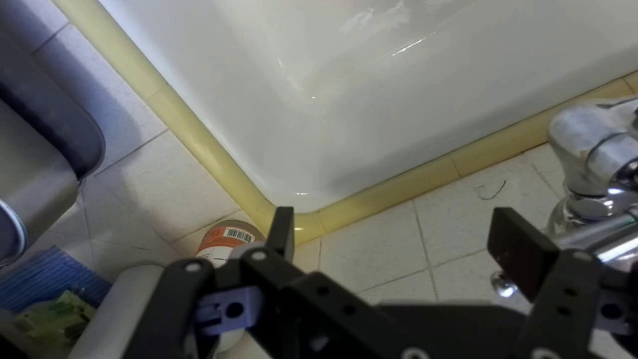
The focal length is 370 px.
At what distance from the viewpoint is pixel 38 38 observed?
0.298 metres

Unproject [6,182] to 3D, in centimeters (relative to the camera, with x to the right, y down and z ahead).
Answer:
(-21.3, 0.1, 24.7)

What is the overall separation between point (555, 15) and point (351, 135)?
0.761ft

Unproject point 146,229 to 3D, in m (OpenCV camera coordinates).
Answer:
(-0.198, 0.054, 0.413)

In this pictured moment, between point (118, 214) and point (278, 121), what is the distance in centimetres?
20.9

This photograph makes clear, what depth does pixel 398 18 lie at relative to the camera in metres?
0.438

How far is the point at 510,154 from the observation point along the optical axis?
341 mm

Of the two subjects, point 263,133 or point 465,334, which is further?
point 263,133

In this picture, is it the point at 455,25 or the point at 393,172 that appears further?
the point at 455,25

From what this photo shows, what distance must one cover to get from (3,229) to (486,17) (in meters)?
0.483

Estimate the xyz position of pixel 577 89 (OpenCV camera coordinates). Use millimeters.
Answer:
(229, -82, 329)

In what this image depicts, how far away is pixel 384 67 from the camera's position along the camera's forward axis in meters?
0.465

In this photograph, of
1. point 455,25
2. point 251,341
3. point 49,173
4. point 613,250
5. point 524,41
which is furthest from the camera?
point 455,25

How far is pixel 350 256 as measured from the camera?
357 millimetres

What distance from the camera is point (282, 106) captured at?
47.2 centimetres

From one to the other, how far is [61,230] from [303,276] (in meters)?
0.438

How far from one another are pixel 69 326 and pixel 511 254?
0.547 metres

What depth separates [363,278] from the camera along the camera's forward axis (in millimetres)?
324

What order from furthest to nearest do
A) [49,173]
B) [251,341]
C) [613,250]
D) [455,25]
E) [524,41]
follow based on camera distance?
[455,25] → [524,41] → [251,341] → [49,173] → [613,250]

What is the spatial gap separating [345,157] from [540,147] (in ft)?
0.622

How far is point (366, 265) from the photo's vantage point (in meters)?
0.335

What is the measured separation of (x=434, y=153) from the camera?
1.211ft

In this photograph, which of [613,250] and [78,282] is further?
[78,282]
